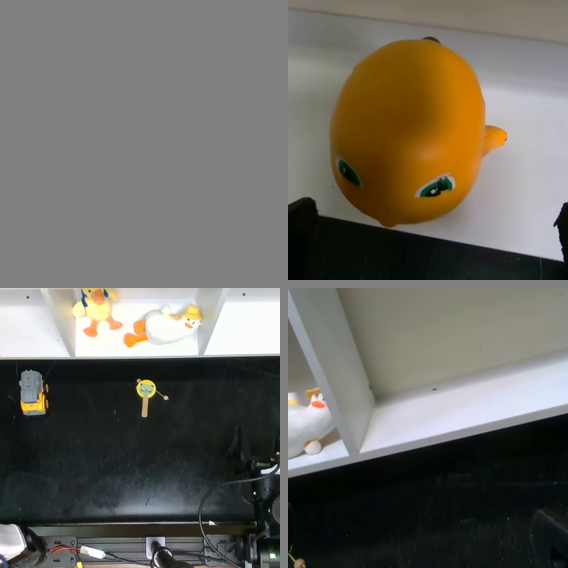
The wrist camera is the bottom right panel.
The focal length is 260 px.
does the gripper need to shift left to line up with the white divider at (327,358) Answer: yes
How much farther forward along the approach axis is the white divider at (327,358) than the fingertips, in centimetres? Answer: Approximately 22.7 centimetres.
